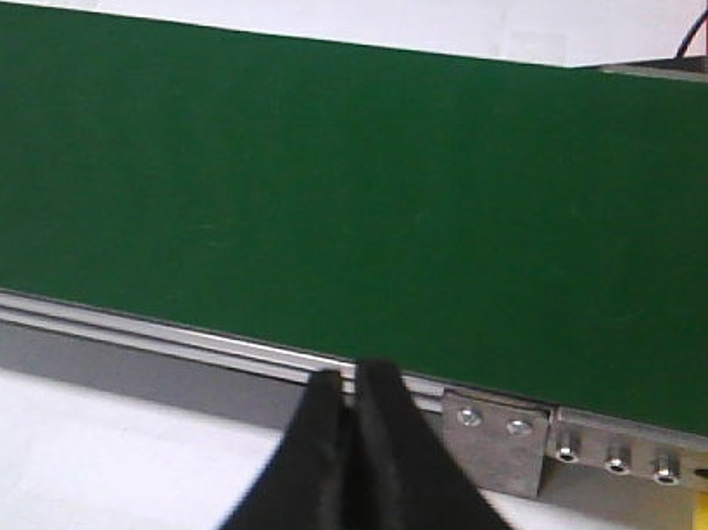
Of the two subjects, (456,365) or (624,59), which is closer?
(456,365)

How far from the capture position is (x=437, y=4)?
47.6cm

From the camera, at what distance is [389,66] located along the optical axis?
351 mm

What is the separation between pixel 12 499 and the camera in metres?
0.33

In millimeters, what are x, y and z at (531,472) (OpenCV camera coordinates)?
(60, 70, 296)

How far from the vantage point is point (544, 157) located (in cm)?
31.7

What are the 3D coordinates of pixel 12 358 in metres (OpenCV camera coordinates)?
(-0.146, 0.040, 0.370)

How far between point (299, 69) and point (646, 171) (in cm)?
14.5

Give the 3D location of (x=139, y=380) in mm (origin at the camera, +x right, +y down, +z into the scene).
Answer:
(-89, 48, 358)

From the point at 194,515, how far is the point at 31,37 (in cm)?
22.2

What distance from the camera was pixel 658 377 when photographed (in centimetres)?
26.4

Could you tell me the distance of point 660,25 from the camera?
450 mm

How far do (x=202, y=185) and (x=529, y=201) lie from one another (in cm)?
12.2

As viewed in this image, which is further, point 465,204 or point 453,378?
point 465,204

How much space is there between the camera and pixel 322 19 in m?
0.48

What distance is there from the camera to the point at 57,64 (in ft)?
1.21

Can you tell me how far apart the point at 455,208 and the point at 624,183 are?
0.06 metres

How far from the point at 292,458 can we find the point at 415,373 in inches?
7.16

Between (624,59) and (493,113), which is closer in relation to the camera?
(493,113)

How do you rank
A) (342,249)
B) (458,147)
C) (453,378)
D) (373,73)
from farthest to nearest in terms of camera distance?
1. (373,73)
2. (458,147)
3. (342,249)
4. (453,378)

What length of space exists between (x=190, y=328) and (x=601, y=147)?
164mm

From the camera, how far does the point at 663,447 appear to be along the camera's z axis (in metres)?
0.26

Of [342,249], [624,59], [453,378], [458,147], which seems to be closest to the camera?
[453,378]
